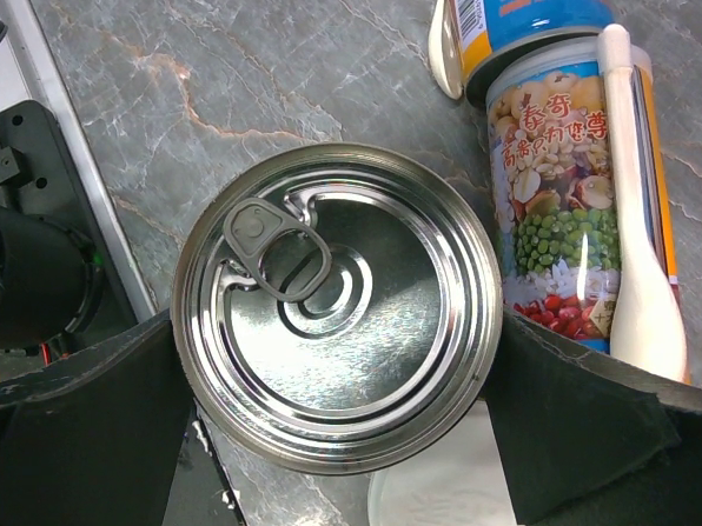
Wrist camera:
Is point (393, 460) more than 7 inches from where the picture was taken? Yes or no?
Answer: no
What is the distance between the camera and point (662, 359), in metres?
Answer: approx. 0.147 metres
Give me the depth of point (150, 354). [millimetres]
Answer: approx. 106 millimetres
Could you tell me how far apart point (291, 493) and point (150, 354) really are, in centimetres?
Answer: approx. 14.1 centimetres
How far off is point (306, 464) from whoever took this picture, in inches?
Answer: approx. 4.3 inches
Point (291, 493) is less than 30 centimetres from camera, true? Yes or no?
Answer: yes
